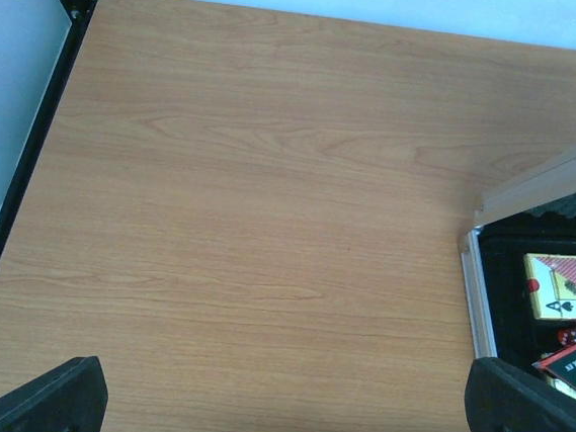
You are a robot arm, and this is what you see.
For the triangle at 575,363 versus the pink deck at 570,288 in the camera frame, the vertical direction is down.
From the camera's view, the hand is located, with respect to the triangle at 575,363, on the left.
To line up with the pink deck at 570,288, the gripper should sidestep right.
